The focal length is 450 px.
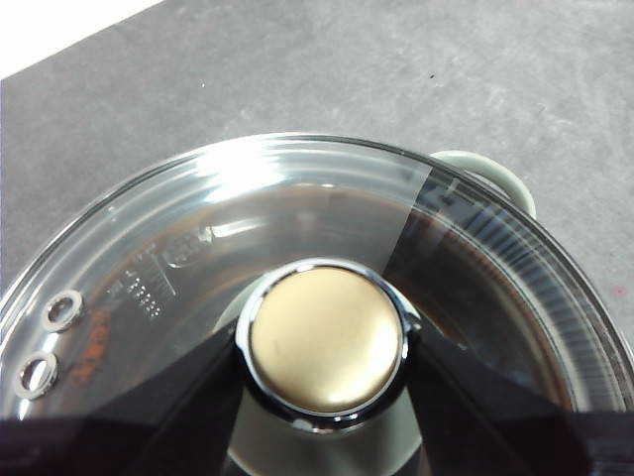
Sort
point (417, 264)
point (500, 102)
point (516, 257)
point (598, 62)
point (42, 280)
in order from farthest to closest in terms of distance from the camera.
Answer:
1. point (598, 62)
2. point (500, 102)
3. point (417, 264)
4. point (516, 257)
5. point (42, 280)

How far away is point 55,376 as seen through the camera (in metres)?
0.171

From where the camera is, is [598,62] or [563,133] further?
[598,62]

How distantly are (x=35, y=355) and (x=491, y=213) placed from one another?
19.8cm

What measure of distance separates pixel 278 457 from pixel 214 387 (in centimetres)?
3.1

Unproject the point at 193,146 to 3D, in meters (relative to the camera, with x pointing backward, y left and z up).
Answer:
(-0.395, 0.115, 0.081)

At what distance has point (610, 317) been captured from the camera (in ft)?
0.585

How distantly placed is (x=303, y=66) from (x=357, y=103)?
0.236 feet

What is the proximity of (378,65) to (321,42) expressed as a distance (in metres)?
0.068

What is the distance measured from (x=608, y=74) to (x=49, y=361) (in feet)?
1.785

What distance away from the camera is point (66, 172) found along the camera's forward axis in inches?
14.78

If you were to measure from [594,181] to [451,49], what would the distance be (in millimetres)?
202

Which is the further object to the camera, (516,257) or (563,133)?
(563,133)

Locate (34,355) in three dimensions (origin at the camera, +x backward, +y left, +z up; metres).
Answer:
(-0.169, 0.109, -0.044)

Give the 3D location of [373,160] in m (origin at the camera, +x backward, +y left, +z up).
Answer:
(-0.224, -0.025, 0.039)

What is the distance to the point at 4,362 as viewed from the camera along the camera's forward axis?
0.165m

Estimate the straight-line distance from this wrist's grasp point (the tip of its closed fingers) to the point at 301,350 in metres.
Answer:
0.031

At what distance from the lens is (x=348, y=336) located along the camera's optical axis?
0.343ft

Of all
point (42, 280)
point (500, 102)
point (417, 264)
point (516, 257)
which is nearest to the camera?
point (42, 280)

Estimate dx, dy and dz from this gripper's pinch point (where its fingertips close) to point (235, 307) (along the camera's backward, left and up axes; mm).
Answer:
(-13, 29, 4)

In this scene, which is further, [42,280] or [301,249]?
[301,249]

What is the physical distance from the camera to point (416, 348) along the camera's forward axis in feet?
0.360

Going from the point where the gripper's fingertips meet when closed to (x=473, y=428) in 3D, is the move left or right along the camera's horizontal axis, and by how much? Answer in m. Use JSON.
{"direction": "right", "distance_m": 0.027}

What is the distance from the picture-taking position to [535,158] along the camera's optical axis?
16.06 inches

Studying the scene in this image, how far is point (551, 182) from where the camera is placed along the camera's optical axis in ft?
1.294

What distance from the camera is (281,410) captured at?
3.85 inches

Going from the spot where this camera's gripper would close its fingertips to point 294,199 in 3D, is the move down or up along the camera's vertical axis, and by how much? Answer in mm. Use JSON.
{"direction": "up", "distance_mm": 46}
